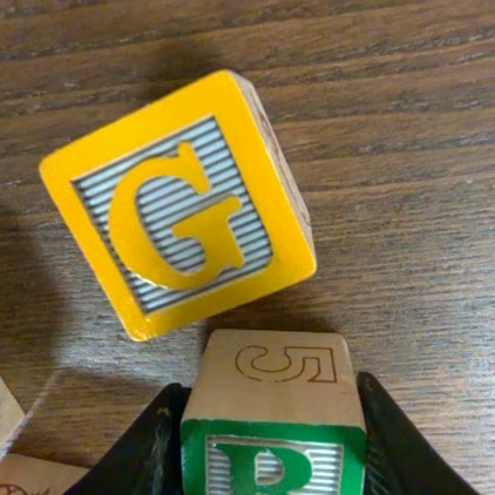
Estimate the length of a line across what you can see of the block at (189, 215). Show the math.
Real span ≈ 2.9 cm
Edge pixels: (137, 112), (234, 305)
Span in the image = sqrt((234 - 137)^2 + (305 - 112)^2) = 216 px
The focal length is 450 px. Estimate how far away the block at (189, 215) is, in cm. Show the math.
Distance from the camera = focal length * real span / span in the image = 450 * 2.9 / 216 = 6.0 cm
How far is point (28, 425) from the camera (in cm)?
11.3
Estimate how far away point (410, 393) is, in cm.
10.3
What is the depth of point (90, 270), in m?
0.099
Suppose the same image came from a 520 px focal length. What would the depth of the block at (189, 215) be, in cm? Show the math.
Distance from the camera = focal length * real span / span in the image = 520 * 2.9 / 216 = 7.0 cm
